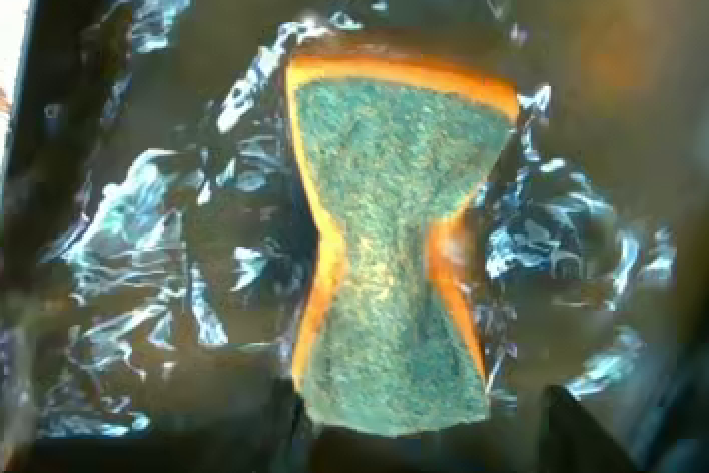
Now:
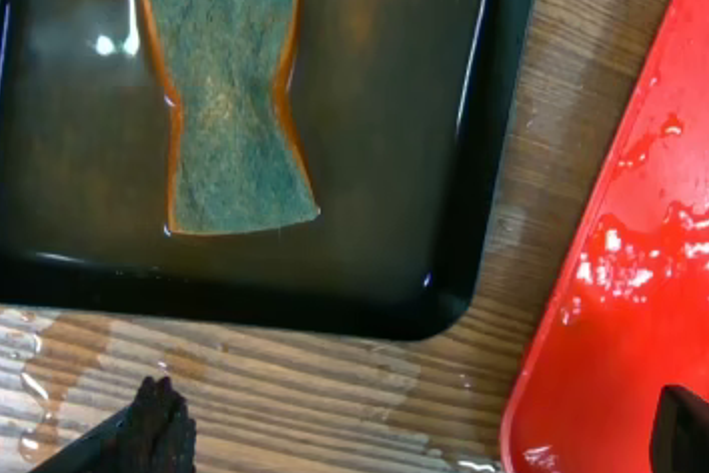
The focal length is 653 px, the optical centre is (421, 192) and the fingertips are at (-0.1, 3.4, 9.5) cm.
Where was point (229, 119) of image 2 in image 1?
[385, 298]
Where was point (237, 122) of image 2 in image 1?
[395, 301]
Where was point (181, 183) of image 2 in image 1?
[318, 349]
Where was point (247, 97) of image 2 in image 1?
[411, 261]
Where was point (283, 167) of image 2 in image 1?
[446, 348]
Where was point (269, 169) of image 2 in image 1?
[428, 354]
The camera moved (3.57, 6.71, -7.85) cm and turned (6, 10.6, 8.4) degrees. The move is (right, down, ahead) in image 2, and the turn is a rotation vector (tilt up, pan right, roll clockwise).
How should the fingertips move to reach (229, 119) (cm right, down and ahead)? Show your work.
In image 1: (385, 298)
Lens distortion: small
With the camera's turn undone = (385, 298) rotated by (-6, -10.6, -8.4) degrees = (281, 387)
Shift in y = 387 − 119 = 268 px
Pixels from centre = 387 − 192 = 195 px
Depth = (focal length × move down − pixels from centre × move ahead) / shift = (653 × 6.71 − 195 × (-7.85)) / 268 = (4381.63 − (-1530.75)) / 268 = 5912.38 / 268 = 22.1 cm
Right of the camera = (x − centre x) × depth / focal length = (229 − 421) × 22.1 / 653 = -6.5 cm
Down from the camera = (y − centre y) × depth / focal length = (119 − 192) × 22.1 / 653 = -2.5 cm
Offset = (right, down, depth) − fingertips = (-6.5, -2.5, 22.1) − (-0.1, 3.4, 9.5) = (-6.4, -5.9, 12.6) cm
Between the fingers? no
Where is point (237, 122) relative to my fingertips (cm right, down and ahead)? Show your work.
In image 1: (395, 301)
Lens distortion: small
With the camera's turn undone = (395, 301) rotated by (-6, -10.6, -8.4) degrees = (292, 388)
Shift in y = 388 − 122 = 266 px
Pixels from centre = 388 − 192 = 196 px
Depth = (focal length × move down − pixels from centre × move ahead) / shift = (653 × 6.71 − 196 × (-7.85)) / 266 = (4381.63 − (-1538.6)) / 266 = 5920.23 / 266 = 22.3 cm
Right of the camera = (x − centre x) × depth / focal length = (237 − 421) × 22.3 / 653 = -6.3 cm
Down from the camera = (y − centre y) × depth / focal length = (122 − 192) × 22.3 / 653 = -2.4 cm
Offset = (right, down, depth) − fingertips = (-6.3, -2.4, 22.3) − (-0.1, 3.4, 9.5) = (-6.2, -5.8, 12.8) cm
Between the fingers? no
